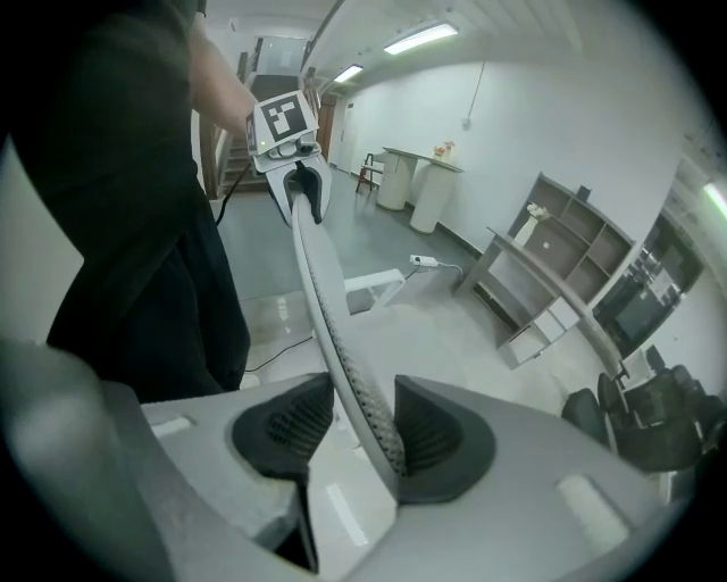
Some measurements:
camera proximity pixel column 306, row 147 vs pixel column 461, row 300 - Pixel column 306, row 147.
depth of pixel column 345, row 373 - 0.10 m.
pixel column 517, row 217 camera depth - 1.09 m.
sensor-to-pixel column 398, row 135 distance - 2.21 m.
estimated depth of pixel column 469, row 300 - 1.60 m.
